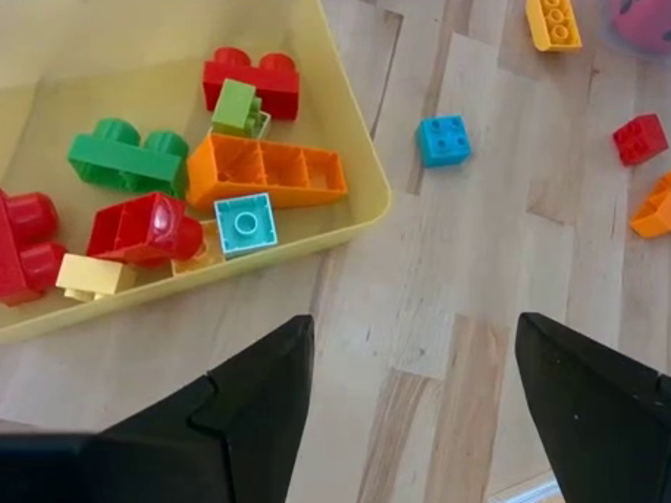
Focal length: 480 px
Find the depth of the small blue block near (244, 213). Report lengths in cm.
28.8
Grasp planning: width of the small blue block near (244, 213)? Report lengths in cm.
3.2
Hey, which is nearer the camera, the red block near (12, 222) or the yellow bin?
red block
